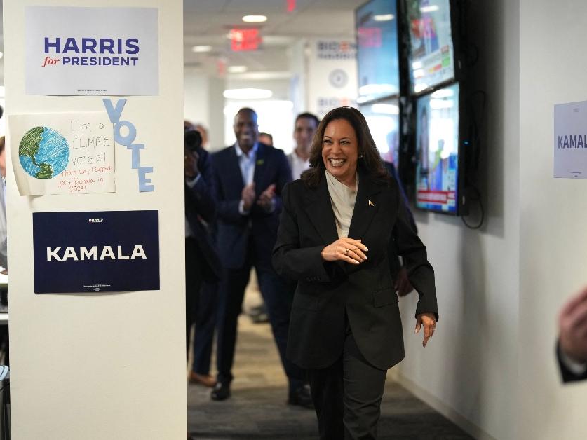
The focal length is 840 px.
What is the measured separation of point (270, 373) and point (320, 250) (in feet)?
10.5

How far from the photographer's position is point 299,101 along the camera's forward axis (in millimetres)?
10741

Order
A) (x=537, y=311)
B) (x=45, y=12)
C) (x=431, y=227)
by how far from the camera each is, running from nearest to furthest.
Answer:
(x=45, y=12) < (x=537, y=311) < (x=431, y=227)

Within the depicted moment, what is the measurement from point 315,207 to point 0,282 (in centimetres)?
210

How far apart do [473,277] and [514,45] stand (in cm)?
126

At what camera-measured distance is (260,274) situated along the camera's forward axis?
520 centimetres

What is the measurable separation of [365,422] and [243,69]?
12.6 meters

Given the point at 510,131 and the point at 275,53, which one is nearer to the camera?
the point at 510,131

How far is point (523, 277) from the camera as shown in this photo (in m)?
3.86

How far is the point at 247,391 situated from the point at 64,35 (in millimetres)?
3168

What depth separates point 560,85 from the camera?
3479 millimetres

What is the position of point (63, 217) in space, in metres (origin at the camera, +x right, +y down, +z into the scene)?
(-0.89, -0.01, 3.21)

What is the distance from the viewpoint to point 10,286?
10.5 feet

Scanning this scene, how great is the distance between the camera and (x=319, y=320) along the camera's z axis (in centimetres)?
328

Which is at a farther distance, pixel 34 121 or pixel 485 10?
pixel 485 10

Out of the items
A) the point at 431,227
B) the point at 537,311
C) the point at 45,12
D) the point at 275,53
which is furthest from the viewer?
the point at 275,53

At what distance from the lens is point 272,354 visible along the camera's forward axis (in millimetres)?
6924

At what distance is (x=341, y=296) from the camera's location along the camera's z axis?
3288mm

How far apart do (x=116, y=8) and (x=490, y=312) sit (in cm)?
237

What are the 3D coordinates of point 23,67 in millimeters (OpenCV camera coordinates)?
(-1015, -573, 3129)

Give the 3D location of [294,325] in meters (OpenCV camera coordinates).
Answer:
(0.00, 0.42, 3.36)

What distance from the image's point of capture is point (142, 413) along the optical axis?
3.34 m

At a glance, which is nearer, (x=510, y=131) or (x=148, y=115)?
(x=148, y=115)
